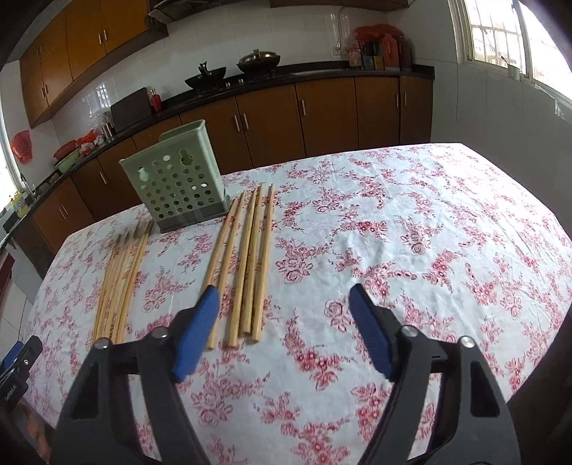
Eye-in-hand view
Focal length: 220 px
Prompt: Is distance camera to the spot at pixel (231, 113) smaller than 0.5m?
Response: no

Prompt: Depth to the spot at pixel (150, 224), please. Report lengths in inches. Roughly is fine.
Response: It's about 14in away.

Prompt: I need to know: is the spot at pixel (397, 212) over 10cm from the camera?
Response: yes

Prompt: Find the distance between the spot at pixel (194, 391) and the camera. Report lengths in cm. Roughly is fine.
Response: Approximately 14cm.

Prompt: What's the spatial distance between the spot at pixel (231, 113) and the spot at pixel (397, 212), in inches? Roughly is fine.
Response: My estimate is 50in.

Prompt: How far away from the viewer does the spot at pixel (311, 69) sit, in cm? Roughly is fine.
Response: Approximately 149cm.

